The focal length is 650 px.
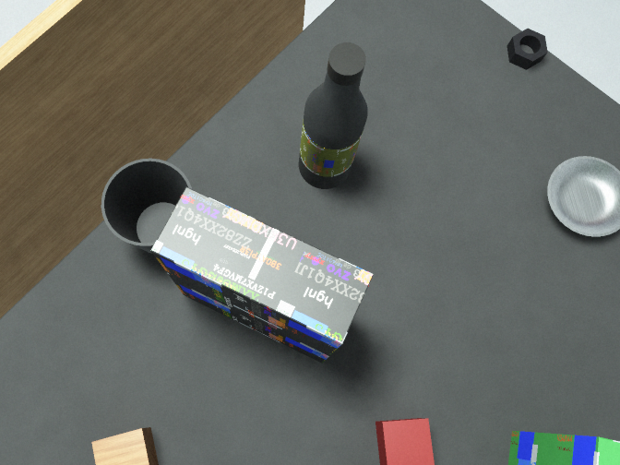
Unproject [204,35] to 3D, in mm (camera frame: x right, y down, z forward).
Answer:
(-154, -287, 935)

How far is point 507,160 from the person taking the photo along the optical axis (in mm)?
762

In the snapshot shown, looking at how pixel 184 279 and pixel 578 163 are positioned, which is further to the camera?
pixel 578 163

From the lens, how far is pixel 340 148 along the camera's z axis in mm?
627

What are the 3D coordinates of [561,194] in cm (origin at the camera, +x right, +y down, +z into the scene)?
(28.3, -4.3, 74.9)

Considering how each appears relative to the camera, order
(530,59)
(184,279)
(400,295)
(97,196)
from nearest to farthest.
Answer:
(184,279)
(400,295)
(530,59)
(97,196)

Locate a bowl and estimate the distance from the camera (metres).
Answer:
(590, 196), 0.751 metres

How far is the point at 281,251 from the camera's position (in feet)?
1.669

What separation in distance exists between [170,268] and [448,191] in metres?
0.351

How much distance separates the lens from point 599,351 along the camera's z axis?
2.322ft

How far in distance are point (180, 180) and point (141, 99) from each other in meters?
0.323

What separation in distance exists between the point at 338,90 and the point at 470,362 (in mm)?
330

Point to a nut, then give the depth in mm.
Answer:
(530,41), 795 mm

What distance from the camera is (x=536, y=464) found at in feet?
1.977

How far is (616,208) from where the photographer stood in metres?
0.742

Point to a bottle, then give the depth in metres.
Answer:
(334, 120), 0.586 metres

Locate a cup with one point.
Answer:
(142, 200)

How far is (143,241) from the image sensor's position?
70.6 centimetres

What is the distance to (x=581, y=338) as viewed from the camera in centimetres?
71.0

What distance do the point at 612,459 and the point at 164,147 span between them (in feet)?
2.710
